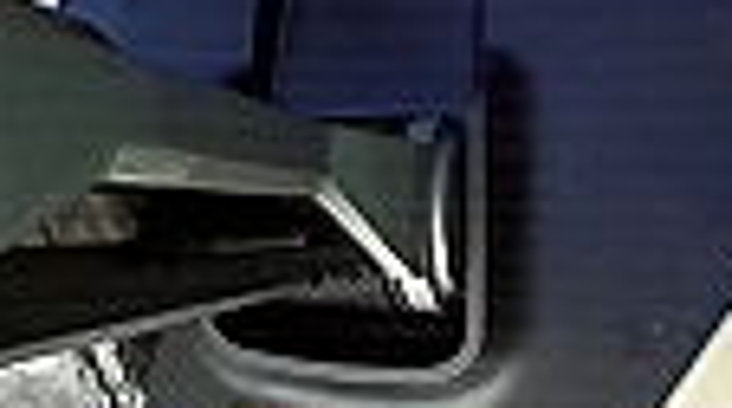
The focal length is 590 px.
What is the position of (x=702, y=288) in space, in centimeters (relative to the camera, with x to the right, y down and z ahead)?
(20.1, 5.1, 33.4)

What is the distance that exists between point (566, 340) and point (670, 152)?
138mm

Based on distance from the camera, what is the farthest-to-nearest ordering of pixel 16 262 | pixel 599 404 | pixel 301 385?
pixel 301 385 > pixel 599 404 > pixel 16 262

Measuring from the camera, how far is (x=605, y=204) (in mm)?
367

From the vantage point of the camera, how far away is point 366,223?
0.27 m

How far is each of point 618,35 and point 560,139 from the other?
0.08 metres

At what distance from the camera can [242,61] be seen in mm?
503

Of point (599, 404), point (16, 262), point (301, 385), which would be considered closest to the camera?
point (16, 262)

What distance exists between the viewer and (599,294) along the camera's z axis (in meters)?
0.36

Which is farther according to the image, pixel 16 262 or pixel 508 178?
pixel 508 178

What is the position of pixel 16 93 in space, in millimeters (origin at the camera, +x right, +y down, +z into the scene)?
(-73, -24, 130)

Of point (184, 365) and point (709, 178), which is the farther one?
point (184, 365)

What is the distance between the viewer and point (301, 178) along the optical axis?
0.744ft

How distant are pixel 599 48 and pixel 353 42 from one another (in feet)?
0.64

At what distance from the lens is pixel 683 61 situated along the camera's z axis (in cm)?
35.9

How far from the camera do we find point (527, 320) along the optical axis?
0.38 m

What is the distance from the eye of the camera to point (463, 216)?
0.36 metres

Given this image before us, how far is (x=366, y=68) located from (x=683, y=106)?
0.773 feet

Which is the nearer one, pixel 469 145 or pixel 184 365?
pixel 469 145

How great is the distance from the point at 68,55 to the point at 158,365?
39.7 centimetres

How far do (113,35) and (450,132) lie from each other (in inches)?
13.91

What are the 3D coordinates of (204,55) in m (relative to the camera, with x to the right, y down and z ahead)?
(-0.138, -0.129, 0.514)

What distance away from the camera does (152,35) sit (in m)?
0.53
